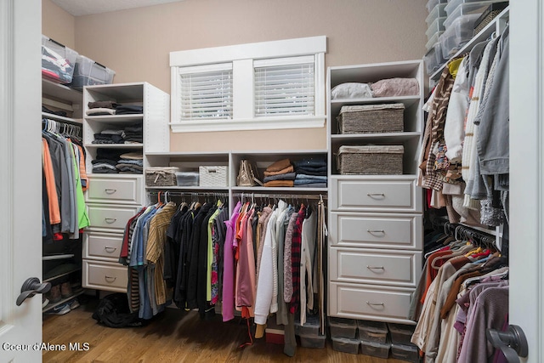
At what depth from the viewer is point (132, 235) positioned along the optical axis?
1998 mm

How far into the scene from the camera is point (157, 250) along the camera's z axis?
6.52ft

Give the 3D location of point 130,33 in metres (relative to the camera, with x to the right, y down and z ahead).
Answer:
(-1.51, -1.58, 2.70)

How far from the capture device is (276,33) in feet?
7.87

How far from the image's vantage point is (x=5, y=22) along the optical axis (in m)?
0.70

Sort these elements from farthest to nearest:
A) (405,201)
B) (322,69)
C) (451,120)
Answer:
(322,69), (405,201), (451,120)

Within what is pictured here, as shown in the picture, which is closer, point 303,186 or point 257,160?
point 303,186

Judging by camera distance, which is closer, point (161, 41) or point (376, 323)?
point (376, 323)

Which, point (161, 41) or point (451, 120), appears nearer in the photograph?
point (451, 120)

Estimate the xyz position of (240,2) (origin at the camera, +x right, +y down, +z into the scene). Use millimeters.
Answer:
(-310, -1737, 2455)

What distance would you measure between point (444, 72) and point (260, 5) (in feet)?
6.00

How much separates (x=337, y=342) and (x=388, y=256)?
0.77 m

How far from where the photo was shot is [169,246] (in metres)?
1.97

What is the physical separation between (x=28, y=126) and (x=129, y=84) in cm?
176

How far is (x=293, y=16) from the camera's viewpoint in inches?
92.9

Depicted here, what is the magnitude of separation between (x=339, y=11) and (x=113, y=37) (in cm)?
237

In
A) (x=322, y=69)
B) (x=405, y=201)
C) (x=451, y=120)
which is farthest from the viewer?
(x=322, y=69)

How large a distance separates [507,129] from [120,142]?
268 cm

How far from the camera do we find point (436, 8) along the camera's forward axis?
1.81m

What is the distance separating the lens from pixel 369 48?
7.39 ft

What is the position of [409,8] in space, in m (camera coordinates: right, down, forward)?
(1.18, -1.49, 2.17)

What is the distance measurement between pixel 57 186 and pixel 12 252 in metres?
1.61

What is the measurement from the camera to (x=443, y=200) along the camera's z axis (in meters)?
1.44
